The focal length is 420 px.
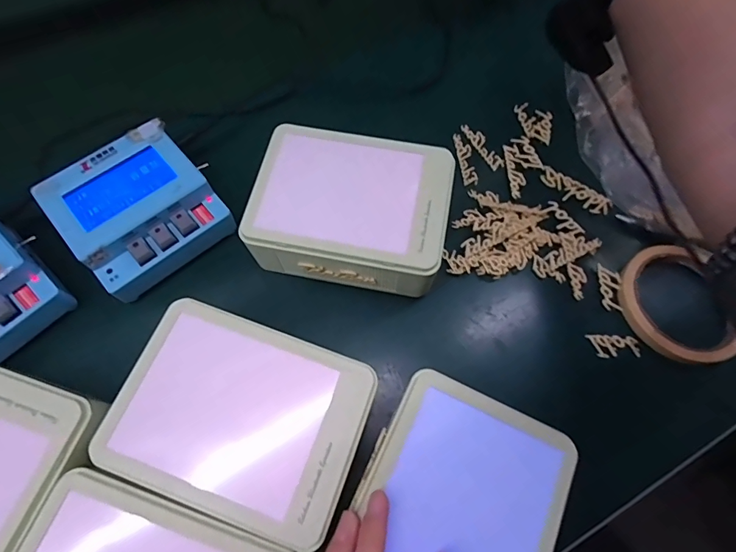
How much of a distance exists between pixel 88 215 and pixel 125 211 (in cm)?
2.5

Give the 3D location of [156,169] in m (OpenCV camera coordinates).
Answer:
(-0.158, -0.079, 0.311)

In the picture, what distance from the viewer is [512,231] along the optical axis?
0.337 meters

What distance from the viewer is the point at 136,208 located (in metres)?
0.298

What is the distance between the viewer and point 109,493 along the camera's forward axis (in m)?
0.222

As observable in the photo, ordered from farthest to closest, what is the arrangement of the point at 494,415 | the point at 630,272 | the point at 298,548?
the point at 630,272, the point at 494,415, the point at 298,548

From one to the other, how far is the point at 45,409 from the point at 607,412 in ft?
1.318

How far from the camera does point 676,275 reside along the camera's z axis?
347mm

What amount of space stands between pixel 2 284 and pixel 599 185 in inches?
18.07

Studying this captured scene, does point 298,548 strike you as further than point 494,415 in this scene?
No

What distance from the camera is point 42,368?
313 mm

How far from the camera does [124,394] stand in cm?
24.1

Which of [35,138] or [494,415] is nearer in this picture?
[494,415]

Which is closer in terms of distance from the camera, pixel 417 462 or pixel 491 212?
pixel 417 462

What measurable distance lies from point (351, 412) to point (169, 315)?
0.422 ft

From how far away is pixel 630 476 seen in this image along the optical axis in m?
0.339

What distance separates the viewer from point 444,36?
1.471 ft

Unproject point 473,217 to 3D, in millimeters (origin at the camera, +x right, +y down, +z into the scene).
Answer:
(88, -49, 350)

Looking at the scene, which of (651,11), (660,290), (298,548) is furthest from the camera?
(660,290)

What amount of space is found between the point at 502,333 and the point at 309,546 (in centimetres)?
21.7

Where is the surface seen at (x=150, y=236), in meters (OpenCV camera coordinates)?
(-0.157, -0.029, 0.300)

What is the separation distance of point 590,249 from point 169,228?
1.081ft

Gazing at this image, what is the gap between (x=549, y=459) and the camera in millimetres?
234
